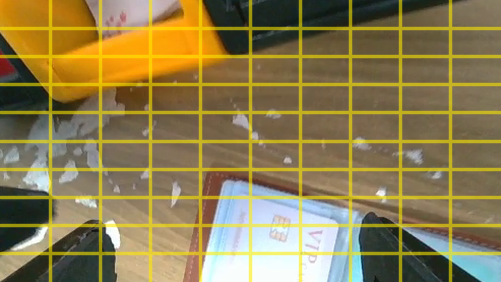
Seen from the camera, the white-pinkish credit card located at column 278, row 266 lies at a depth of 19.3 cm.
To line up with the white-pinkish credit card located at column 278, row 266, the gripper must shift right.
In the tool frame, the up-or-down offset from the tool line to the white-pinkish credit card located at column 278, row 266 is 8.4 cm down.
